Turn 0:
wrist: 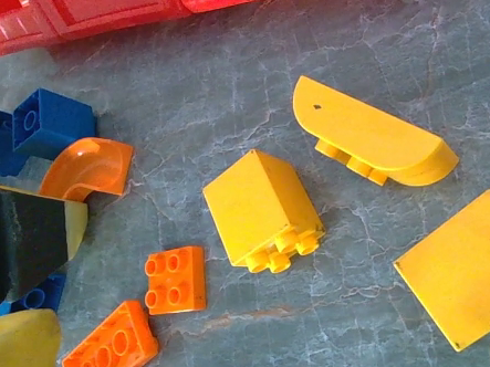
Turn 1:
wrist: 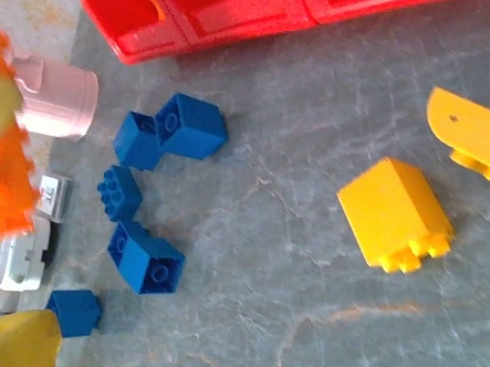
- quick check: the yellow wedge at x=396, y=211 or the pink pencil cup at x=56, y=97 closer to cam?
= yellow wedge
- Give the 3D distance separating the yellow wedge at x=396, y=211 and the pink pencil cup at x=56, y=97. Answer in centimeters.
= 43.4
